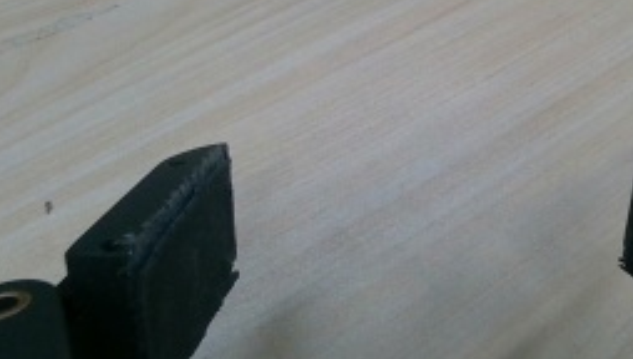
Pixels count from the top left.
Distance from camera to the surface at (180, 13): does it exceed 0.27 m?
No.
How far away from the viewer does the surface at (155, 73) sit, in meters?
0.164 m.
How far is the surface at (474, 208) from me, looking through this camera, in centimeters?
13.2 cm.
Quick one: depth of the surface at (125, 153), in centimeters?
15.0 cm.
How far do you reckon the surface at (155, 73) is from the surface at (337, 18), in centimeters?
5.7 cm.
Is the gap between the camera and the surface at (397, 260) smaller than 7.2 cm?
No.
